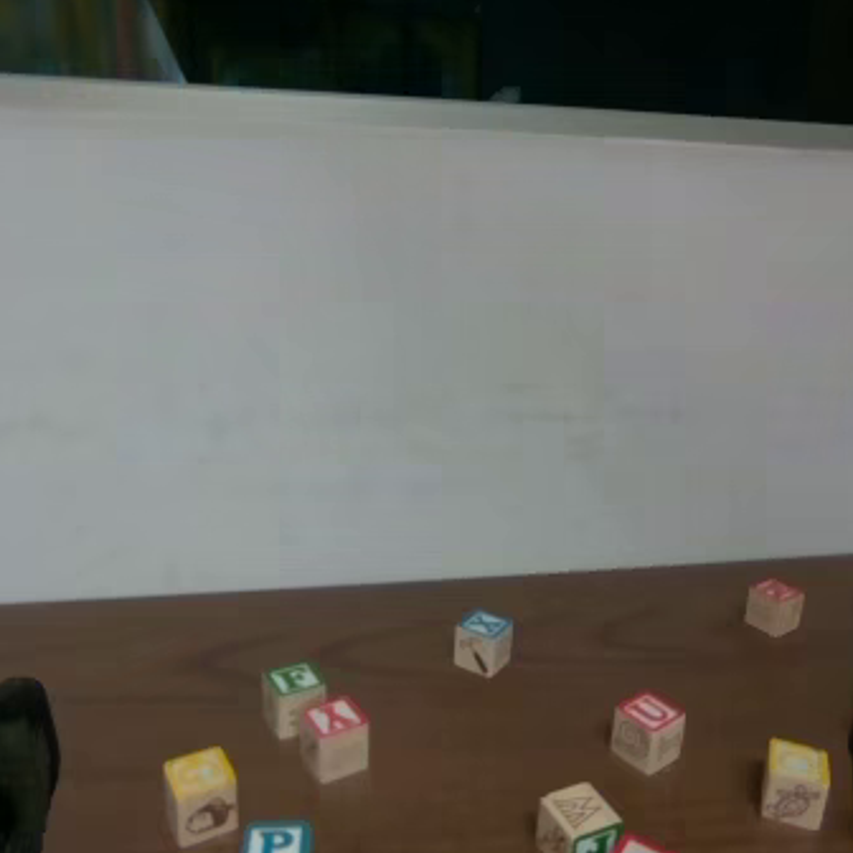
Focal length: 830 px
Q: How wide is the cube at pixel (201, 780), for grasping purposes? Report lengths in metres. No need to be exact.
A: 0.03 metres
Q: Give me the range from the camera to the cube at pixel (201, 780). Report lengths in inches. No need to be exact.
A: 16 inches
